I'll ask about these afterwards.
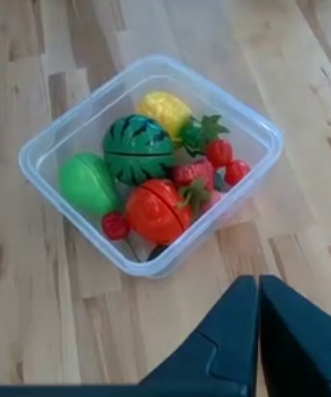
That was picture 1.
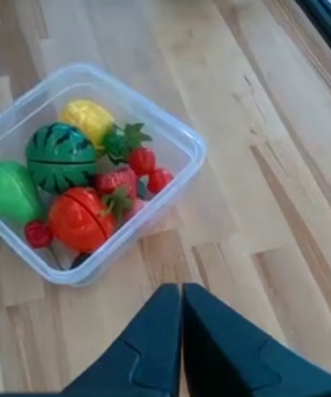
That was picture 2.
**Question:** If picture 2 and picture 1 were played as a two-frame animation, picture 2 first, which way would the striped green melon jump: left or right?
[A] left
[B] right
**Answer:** B

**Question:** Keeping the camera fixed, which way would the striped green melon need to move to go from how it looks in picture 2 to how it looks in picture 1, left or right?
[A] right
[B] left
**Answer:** A

